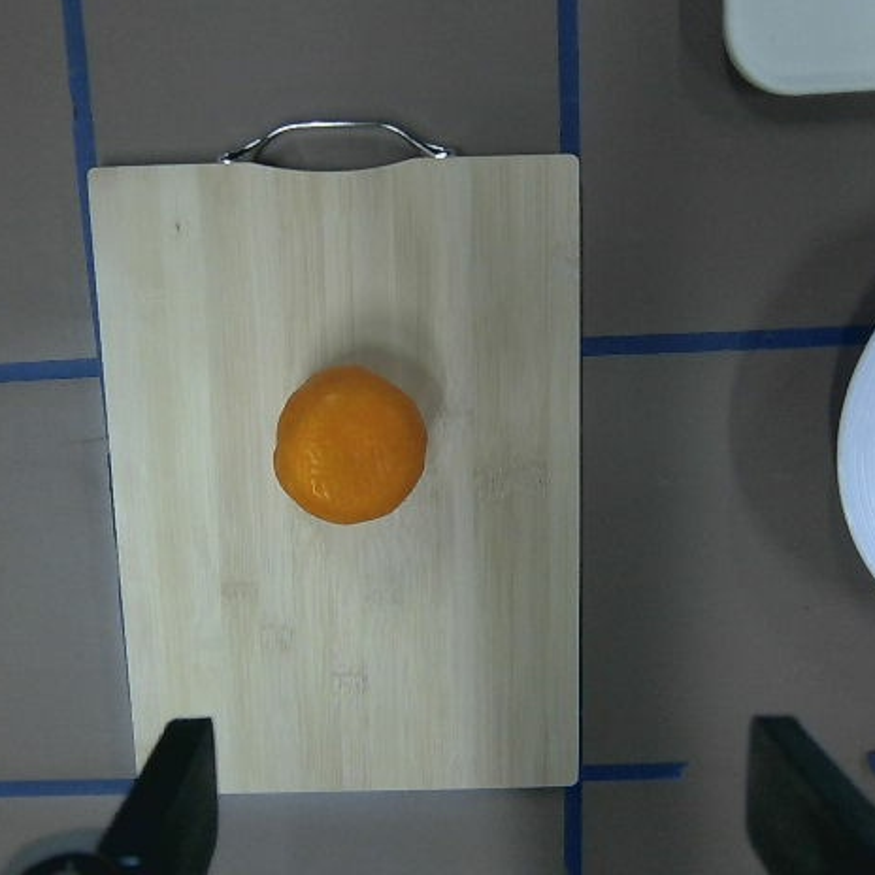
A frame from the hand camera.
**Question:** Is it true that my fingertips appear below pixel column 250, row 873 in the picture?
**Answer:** No.

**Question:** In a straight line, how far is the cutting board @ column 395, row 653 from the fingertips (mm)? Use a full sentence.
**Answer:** From the end effector fingertips to the cutting board @ column 395, row 653 it is 318 mm.

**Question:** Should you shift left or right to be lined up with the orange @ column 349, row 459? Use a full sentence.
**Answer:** With respect to the fingers, the orange @ column 349, row 459 is located on the left.

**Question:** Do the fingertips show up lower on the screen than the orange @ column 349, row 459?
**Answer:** Yes.

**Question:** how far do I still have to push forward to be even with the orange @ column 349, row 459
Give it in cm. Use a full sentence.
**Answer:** The orange @ column 349, row 459 lies ahead of the gripper tips, along the gripper axis, by 22.6 cm.

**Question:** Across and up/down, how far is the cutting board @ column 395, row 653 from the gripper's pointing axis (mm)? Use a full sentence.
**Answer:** Aligning the claw with the cutting board @ column 395, row 653 in gripper coordinates takes 21 mm left and 100 mm down.

